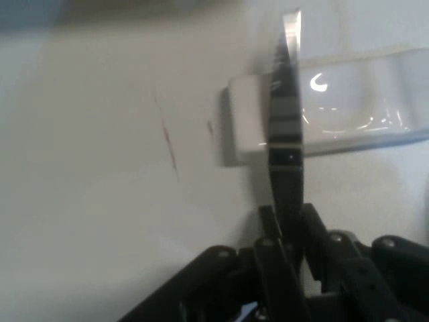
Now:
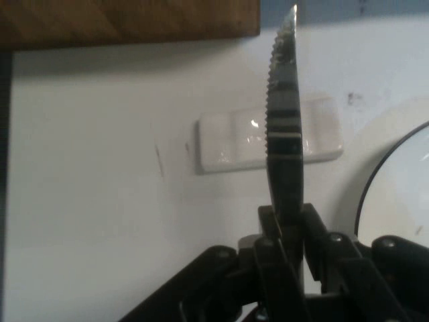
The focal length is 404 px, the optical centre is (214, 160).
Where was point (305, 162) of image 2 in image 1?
[385, 145]
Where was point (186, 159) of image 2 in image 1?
[208, 144]
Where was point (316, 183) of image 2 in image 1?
[401, 175]
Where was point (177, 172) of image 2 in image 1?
[197, 164]
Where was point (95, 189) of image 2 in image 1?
[78, 191]
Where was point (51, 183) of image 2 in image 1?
[13, 183]
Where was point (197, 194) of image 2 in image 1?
[227, 195]
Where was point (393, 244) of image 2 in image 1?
on the gripper
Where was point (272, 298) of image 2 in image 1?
on the gripper
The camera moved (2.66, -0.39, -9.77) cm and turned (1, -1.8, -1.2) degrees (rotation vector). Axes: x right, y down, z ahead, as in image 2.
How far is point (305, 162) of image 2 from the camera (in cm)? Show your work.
Same point in image 1: (385, 145)
Lens distortion: small
Without the rotation = (385, 145) rotated by (-1, 1.8, 1.2) degrees = (400, 156)
Disparity in x = 400 − 305 = 95 px
Pixels from centre = 400 − 214 = 186 px
Depth = (focal length × move right − pixels from centre × move ahead) ÷ disparity = (404 × 2.66 − 186 × (-9.77)) ÷ 95 = (1074.64 − (-1817.22)) ÷ 95 = 2891.86 ÷ 95 = 30.4 cm
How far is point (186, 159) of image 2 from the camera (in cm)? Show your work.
Same point in image 1: (208, 144)
Lens distortion: small
Without the rotation = (208, 144) rotated by (-1, 1.8, 1.2) degrees = (221, 151)
Disparity in x = 221 − 186 = 35 px
Pixels from centre = 221 − 214 = 7 px
Depth = (focal length × move right − pixels from centre × move ahead) ÷ disparity = (404 × 2.66 − 7 × (-9.77)) ÷ 35 = (1074.64 − (-68.39)) ÷ 35 = 1143.03 ÷ 35 = 32.7 cm
